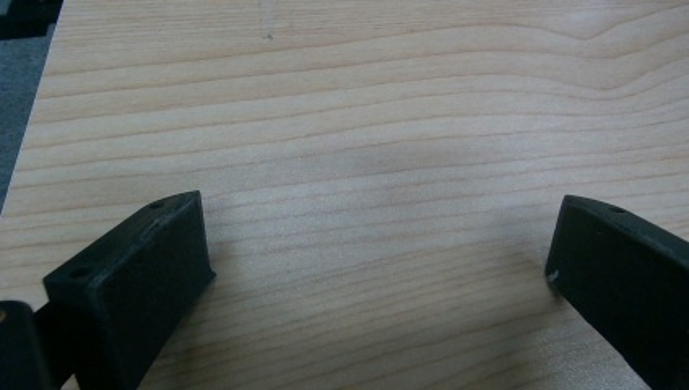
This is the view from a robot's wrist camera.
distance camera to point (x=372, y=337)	87 mm.
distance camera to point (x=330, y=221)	100 mm.
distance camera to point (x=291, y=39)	130 mm.
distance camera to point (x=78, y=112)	115 mm.
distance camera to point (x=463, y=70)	124 mm.
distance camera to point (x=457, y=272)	95 mm.
